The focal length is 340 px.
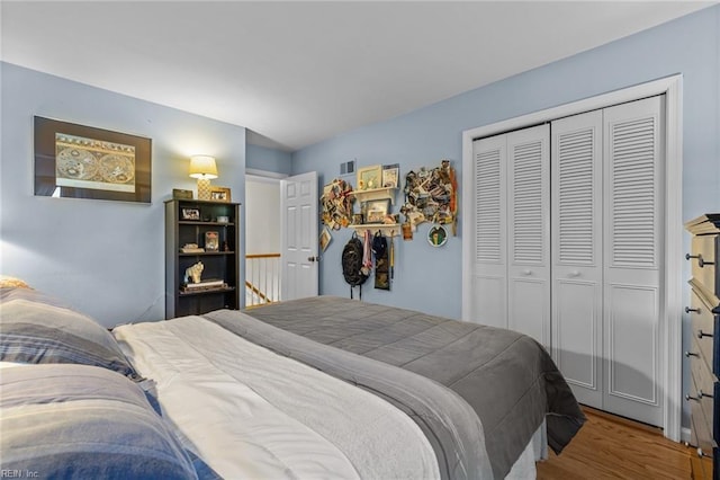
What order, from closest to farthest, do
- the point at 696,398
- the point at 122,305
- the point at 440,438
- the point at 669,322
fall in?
1. the point at 440,438
2. the point at 696,398
3. the point at 669,322
4. the point at 122,305

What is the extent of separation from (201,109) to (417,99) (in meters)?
2.20

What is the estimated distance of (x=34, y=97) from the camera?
2.70 m

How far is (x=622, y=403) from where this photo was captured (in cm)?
230

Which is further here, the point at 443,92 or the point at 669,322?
the point at 443,92

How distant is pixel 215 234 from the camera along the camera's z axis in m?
3.62

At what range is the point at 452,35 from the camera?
88.2 inches

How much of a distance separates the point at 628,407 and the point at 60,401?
3.02 meters

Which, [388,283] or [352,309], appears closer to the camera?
[352,309]

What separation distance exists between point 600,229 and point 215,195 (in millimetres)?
3535

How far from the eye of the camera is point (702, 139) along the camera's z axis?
6.56 ft

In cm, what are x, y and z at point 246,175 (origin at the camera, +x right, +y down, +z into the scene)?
(-158, -91, 470)

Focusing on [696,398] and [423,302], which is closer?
[696,398]

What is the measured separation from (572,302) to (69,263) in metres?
4.07

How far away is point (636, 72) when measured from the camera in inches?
88.5

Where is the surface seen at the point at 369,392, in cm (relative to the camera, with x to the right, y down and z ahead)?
(3, 46, 100)

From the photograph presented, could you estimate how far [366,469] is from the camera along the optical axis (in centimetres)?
72

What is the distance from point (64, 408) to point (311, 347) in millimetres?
923

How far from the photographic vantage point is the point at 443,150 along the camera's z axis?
329 centimetres

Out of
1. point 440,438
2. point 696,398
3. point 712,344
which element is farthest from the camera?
point 696,398

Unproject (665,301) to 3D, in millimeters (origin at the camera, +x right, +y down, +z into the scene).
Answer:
(1923, 386, 2111)

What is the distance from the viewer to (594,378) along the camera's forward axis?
95.0 inches

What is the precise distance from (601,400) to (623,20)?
8.34 ft
